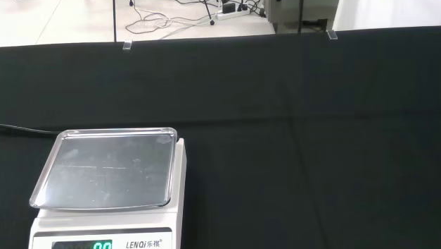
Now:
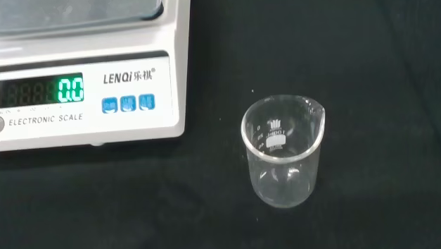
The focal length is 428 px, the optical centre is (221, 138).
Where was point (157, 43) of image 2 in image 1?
[165, 222]
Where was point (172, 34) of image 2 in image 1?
[175, 216]
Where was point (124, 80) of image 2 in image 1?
[140, 246]
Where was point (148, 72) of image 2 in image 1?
[157, 241]
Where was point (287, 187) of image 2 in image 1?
out of view
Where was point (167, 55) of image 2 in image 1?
[170, 230]
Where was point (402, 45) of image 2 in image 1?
[324, 230]
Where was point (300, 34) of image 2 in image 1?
[259, 215]
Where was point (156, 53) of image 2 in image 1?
[163, 229]
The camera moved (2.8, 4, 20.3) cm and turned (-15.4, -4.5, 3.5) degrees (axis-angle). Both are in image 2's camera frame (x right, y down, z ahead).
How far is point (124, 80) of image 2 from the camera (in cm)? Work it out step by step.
Match in image 1: (140, 246)
Lens distortion: small
Without the rotation = (140, 246) rotated by (15.4, 4.5, -3.5) degrees = (180, 132)
Disparity in x = 180 - 124 = 56 px
Pixels from centre = 180 - 221 = -41 px
Depth = (focal length × move right - pixels from centre × move ahead) / disparity = (428 × 2.8 - (-41) × 20.3) / 56 = (1198.4 - (-832.3)) / 56 = 2030.7 / 56 = 36.3 cm
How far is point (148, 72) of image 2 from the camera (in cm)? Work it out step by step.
Match in image 1: (157, 241)
Lens distortion: small
Without the rotation = (157, 241) rotated by (15.4, 4.5, -3.5) degrees = (195, 126)
Disparity in y = 126 - 72 = 54 px
Pixels from centre = 126 - 138 = -12 px
Depth = (focal length × move down - pixels from centre × move ahead) / disparity = (428 × 4 - (-12) × 20.3) / 54 = (1712 - (-243.6)) / 54 = 1955.6 / 54 = 36.2 cm
